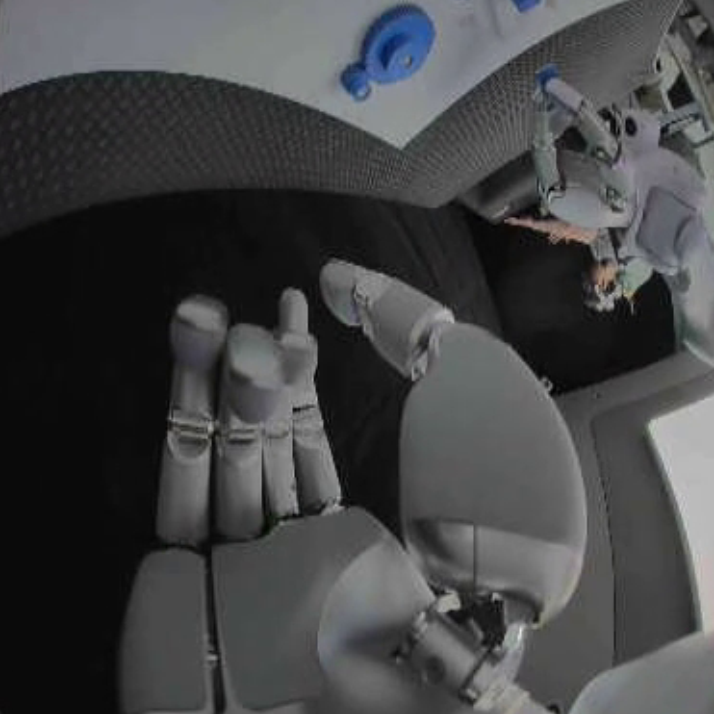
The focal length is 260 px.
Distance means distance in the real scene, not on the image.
Question: How far are pixel (x=403, y=118) and pixel (x=193, y=106) from each other?
Answer: 8.8 inches

Question: Answer this for the image: pixel (x=414, y=104) closer to the camera than pixel (x=176, y=108)? Write 1 for yes and 0 for no.
Answer: 0

Question: Pixel (x=478, y=124) closer than 30 inches to the lens? Write 1 for yes and 0 for no.
Answer: 1

Question: Kindly provide the distance between pixel (x=249, y=93) and pixel (x=478, y=124).
Answer: 14.1 inches

Question: Ranking pixel (x=260, y=168) and pixel (x=193, y=106) by distance from the camera, which comes out farther?
Answer: pixel (x=260, y=168)

Question: Say the depth of pixel (x=249, y=93).
Answer: 5.4 inches

Question: Say how far pixel (x=414, y=104) is from pixel (x=260, y=168).
Answer: 6.9 inches

Question: depth of pixel (x=403, y=118)
Answer: 9.9 inches

